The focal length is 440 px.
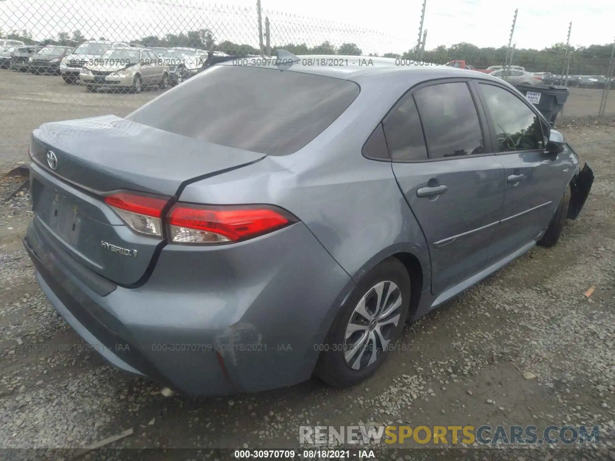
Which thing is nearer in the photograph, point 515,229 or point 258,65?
point 258,65

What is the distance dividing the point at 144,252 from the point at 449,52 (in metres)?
9.99

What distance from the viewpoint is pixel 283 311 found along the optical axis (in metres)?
1.78

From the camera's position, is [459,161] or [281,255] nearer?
[281,255]

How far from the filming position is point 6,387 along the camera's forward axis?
2227 mm

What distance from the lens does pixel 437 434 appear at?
215 centimetres

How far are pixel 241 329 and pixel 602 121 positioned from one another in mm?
14929

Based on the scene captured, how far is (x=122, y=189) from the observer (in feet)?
5.52

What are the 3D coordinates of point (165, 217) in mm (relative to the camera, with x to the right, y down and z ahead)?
(-521, -46, 1619)

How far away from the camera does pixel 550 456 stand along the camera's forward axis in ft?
6.86

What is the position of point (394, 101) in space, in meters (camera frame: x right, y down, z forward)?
(0.45, -0.66, 2.28)

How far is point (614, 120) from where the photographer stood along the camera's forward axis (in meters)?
13.8

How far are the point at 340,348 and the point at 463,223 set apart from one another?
3.66 feet

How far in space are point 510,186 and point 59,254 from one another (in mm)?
2772

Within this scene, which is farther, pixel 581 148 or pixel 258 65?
pixel 581 148

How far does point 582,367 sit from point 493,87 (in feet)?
6.31

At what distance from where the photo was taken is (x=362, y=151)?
207 centimetres

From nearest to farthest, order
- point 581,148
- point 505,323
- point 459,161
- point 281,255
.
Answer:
1. point 281,255
2. point 459,161
3. point 505,323
4. point 581,148

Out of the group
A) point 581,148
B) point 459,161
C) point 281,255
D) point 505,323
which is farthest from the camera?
point 581,148

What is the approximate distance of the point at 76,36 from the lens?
5.37 meters

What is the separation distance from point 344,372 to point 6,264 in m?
2.76

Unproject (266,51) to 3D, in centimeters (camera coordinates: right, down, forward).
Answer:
(-56, -247, 608)

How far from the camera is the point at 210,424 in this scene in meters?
2.09
